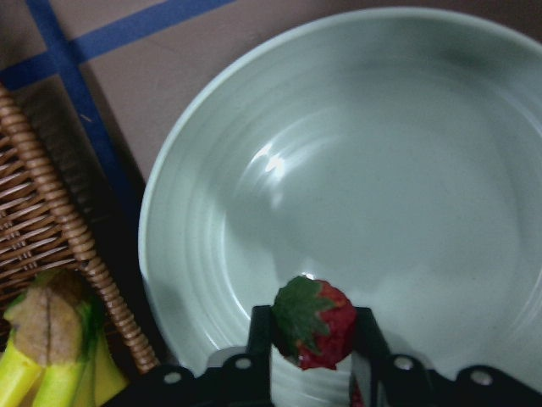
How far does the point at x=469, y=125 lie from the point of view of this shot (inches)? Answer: approx. 6.2 in
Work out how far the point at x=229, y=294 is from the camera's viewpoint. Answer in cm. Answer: approx. 19.2 cm
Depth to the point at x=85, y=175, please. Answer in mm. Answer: approx. 185 mm
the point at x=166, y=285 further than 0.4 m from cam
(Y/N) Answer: N
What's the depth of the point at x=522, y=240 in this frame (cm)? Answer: approx. 17.2 cm
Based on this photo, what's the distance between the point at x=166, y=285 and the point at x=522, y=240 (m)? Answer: approx. 0.159 m
